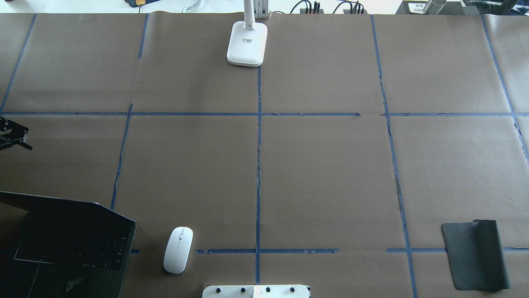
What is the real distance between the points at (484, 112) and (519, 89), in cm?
16.5
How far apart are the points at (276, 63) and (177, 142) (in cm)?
41.5
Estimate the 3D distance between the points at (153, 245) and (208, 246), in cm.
14.5
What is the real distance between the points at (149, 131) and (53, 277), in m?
0.441
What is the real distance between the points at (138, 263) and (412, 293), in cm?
70.0
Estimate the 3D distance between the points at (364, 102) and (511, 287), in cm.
61.3
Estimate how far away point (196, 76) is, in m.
0.944
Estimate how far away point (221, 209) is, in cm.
79.4
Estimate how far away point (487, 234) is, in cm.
76.8
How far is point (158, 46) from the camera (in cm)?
98.0
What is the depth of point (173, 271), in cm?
72.9
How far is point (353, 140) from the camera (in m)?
0.870
